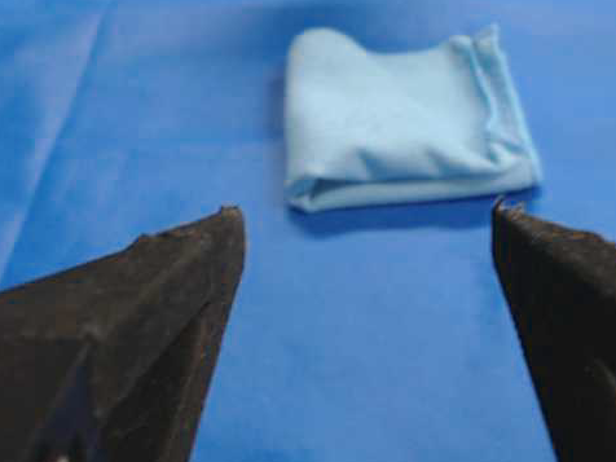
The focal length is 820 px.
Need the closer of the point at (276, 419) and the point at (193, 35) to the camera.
The point at (276, 419).

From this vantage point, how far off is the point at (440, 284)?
0.411 m.

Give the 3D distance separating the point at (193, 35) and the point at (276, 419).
0.335 m.

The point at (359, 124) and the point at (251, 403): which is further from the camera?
The point at (359, 124).

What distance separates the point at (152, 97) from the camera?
0.546 m.

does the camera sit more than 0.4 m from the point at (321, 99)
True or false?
True.

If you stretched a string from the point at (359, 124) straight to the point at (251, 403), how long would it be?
0.186 m.

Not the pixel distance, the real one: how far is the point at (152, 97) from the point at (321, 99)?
0.120 m.

